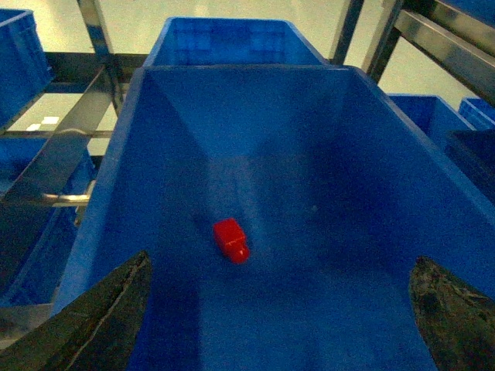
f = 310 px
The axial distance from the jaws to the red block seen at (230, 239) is 24.0 centimeters.
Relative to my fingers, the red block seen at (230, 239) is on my left.
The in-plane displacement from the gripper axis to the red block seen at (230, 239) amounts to 4.0 centimeters left and 18.5 centimeters down.
